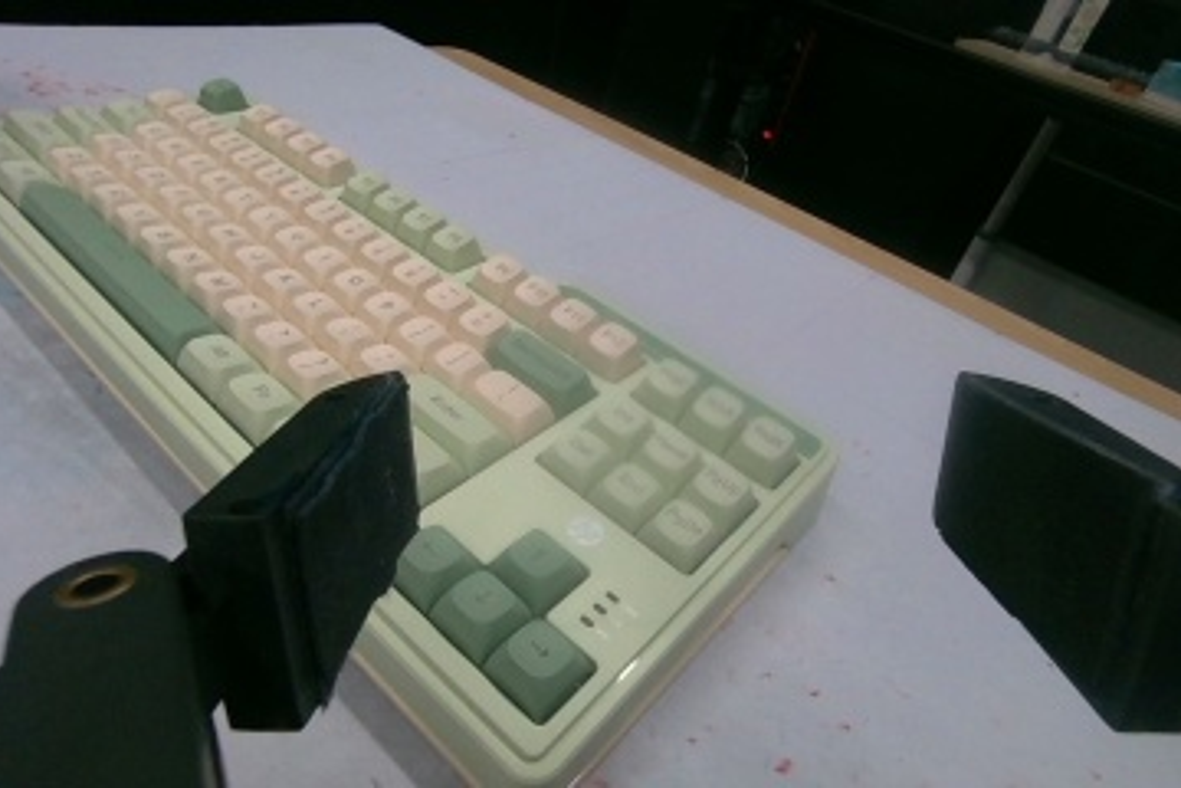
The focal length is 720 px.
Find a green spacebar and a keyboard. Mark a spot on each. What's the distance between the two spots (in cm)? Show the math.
Green spacebar: at (139, 290), depth ≈ 23.3 cm
Keyboard: at (241, 270), depth ≈ 25.5 cm
Difference in the image plane ≈ 2.4 cm
Depth difference = 25.5 - 23.3 = 2.2 cm
Total distance = sqrt(difference in the image plane^2 + depth difference^2) = sqrt(2.4^2 + 2.2^2) = 3.3 cm
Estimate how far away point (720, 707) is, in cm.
19.3
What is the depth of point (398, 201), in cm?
30.0
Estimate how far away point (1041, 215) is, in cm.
151.4
